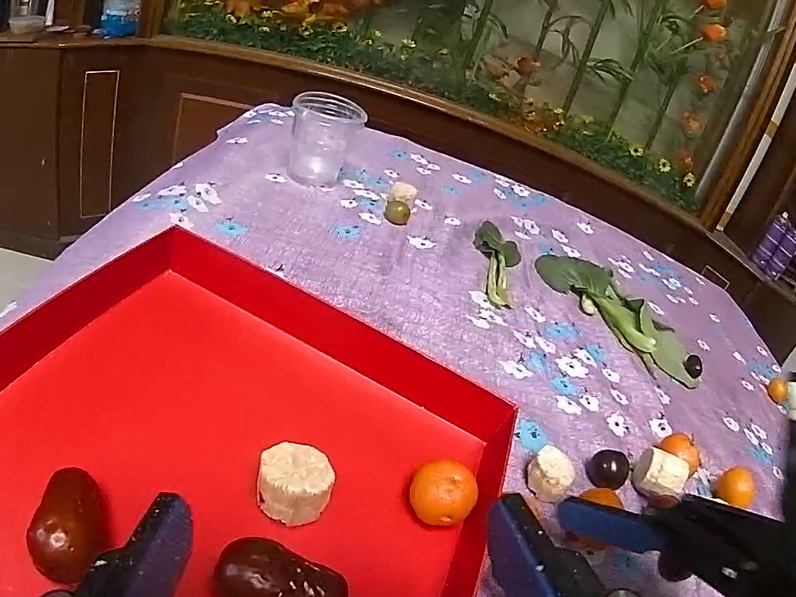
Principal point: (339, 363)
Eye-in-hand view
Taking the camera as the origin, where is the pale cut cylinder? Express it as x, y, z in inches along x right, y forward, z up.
(-0.7, 7.9, -1.9)
